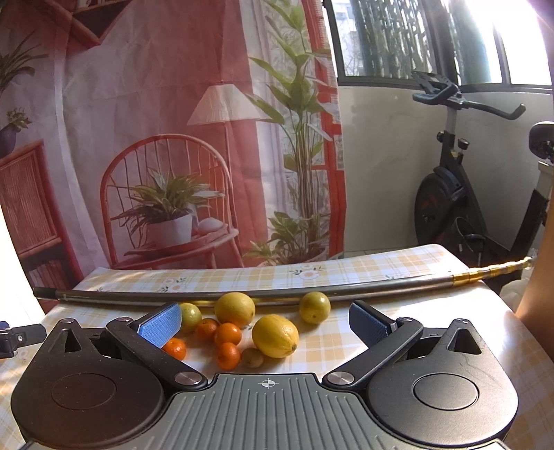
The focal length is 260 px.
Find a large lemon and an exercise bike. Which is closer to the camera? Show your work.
Large lemon: pixel (275, 335), depth ≈ 29.7 cm
Exercise bike: pixel (460, 207), depth ≈ 85.4 cm
Compare the depths: 29.7 < 85.4
Closer: large lemon
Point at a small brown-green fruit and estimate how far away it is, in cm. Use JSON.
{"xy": [252, 357], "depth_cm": 29.9}
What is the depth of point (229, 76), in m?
0.672
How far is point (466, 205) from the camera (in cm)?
81.9
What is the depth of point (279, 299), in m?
0.403
